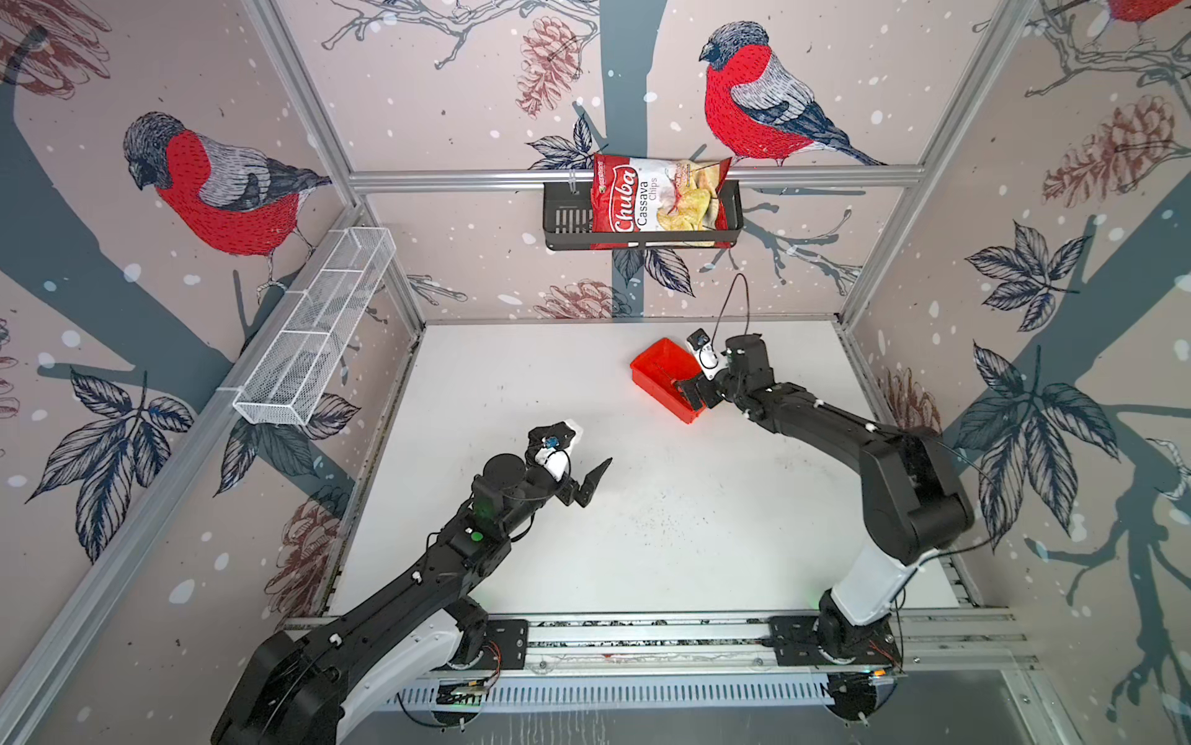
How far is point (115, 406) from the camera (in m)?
0.521
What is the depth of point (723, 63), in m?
0.820
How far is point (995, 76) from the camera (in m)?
0.787
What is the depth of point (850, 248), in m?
1.100
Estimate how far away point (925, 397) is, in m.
0.969
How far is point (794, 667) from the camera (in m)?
0.732
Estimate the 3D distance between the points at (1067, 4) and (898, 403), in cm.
74.4
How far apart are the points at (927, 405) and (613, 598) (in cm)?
76.6
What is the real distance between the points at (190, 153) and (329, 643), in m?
0.664
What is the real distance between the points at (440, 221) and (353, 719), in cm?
91.8
